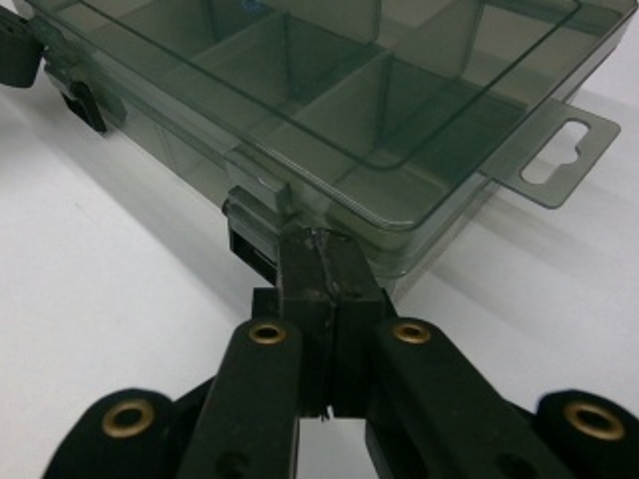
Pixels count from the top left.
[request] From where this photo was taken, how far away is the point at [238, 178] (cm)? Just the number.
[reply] 11.6
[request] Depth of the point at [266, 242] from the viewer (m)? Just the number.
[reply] 0.116
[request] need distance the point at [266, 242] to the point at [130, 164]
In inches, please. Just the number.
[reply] 3.7
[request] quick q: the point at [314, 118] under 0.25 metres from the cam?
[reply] yep
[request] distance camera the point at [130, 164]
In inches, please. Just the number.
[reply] 6.9
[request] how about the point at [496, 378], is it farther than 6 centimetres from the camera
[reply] yep
